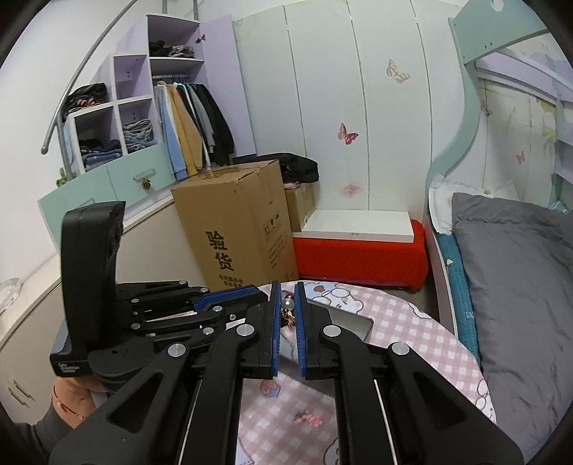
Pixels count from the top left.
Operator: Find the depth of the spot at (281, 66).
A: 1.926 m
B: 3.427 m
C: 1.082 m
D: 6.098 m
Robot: C: 1.082 m
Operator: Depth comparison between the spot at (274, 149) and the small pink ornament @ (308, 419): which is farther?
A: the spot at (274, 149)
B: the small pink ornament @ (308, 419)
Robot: A: the spot at (274, 149)
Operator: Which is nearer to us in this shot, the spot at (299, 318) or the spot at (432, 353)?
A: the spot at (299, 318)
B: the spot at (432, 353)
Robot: A: the spot at (299, 318)
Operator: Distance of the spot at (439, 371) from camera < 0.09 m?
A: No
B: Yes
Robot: A: No
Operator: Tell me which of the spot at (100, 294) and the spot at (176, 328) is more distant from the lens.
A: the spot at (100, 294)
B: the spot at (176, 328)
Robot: B: the spot at (176, 328)
